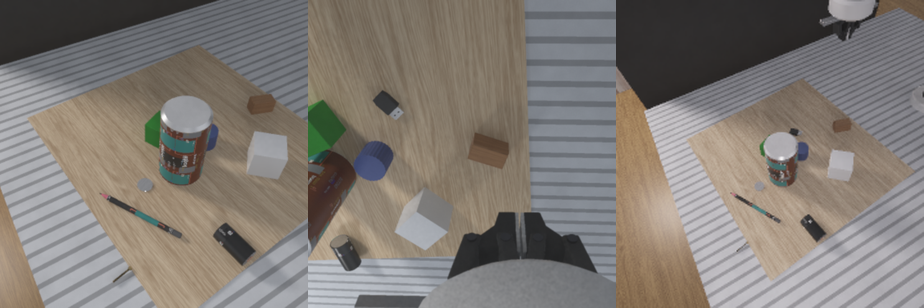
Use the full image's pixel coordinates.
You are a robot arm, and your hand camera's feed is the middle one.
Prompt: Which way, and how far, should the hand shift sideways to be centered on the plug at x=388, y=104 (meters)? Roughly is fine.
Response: Around 0.13 m to the left.

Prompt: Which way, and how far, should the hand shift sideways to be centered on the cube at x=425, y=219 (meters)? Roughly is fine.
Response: Around 0.10 m to the left.

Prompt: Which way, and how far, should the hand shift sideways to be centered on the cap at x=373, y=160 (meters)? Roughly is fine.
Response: Around 0.15 m to the left.

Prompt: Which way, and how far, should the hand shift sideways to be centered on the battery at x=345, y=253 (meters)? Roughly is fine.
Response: Around 0.22 m to the left.

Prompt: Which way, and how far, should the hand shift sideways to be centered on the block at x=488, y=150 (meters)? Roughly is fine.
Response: Around 0.02 m to the left.

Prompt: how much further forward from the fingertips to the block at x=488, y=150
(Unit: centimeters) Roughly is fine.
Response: Around 18 cm to go.

